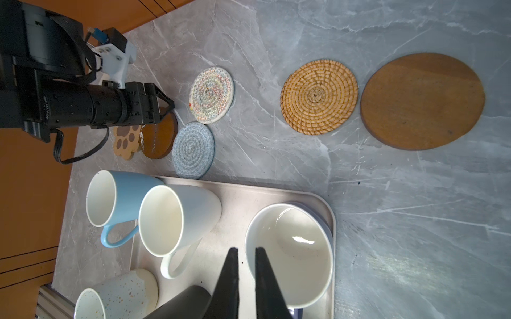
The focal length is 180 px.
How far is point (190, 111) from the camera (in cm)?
37.4
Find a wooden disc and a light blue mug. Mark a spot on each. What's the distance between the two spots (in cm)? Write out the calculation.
Wooden disc: pixel (423, 100), depth ~ 20.7 cm
Light blue mug: pixel (118, 191), depth ~ 27.2 cm
Gap in the image plane ~ 41.5 cm
Depth gap = 27.2 - 20.7 = 6.5 cm
Distance = sqrt(gap in the image plane**2 + depth gap**2) = sqrt(41.5**2 + 6.5**2) = 42.0 cm
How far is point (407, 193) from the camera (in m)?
0.209
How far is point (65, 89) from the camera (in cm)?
22.4
